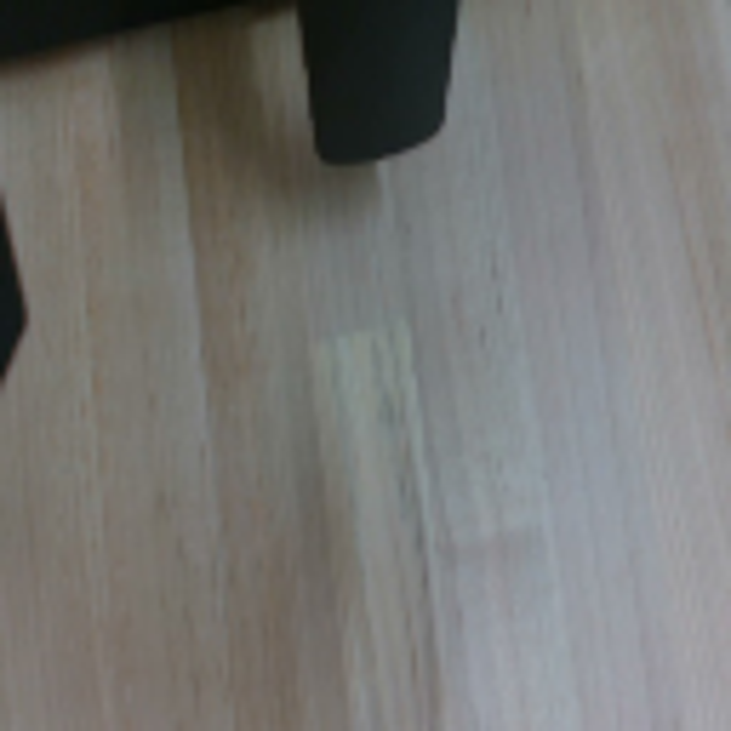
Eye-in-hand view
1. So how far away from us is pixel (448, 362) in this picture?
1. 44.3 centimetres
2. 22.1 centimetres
2
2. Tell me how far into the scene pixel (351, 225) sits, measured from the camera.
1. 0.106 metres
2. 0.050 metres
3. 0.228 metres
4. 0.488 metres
3
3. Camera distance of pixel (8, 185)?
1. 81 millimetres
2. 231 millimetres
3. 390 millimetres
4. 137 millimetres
2
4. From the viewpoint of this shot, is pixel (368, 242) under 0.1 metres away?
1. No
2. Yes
1
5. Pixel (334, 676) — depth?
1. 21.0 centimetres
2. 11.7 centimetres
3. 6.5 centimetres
1
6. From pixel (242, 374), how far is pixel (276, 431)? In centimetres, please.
1.8 centimetres
